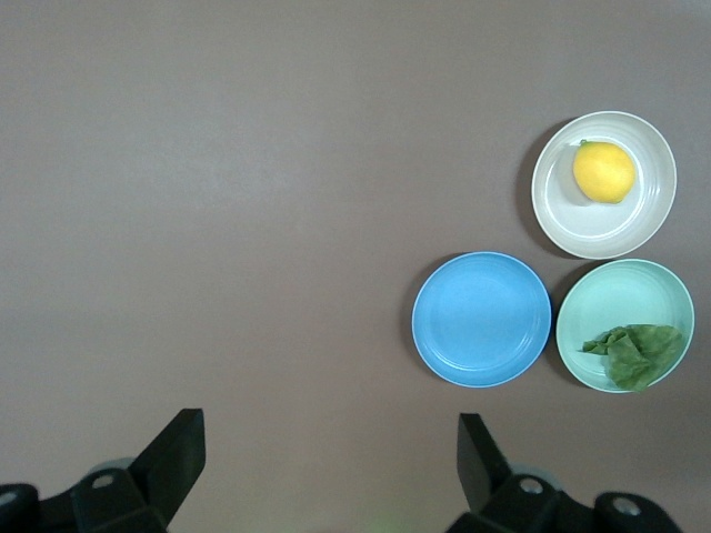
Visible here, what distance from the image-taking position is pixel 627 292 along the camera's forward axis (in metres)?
0.62

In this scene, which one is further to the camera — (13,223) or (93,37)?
(13,223)

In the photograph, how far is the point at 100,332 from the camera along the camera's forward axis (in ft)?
2.07

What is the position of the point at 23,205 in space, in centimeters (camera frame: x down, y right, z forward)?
(-9.2, -47.2, 60.0)

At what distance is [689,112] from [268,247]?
614 mm

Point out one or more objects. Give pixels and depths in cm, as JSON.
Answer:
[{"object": "mint plate", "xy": [623, 291], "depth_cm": 62.4}, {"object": "lettuce", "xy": [637, 353], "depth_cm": 62.5}, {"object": "cream plate", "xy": [566, 215], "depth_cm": 60.2}, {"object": "lemon", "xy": [603, 172], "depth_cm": 54.2}]

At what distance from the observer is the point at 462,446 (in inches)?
5.64

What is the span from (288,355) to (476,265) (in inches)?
11.95

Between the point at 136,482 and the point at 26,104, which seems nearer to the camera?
the point at 136,482

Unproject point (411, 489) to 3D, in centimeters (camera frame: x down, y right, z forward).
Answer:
(34.4, 8.3, 67.5)

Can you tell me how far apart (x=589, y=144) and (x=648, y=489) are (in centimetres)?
54.8

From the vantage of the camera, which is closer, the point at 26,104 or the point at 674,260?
the point at 26,104

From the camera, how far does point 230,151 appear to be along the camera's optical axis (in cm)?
59.2

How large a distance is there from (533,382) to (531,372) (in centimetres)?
1.7

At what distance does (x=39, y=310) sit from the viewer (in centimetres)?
62.5

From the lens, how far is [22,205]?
0.60m

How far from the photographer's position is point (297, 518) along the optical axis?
0.68 m

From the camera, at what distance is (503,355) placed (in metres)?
0.64
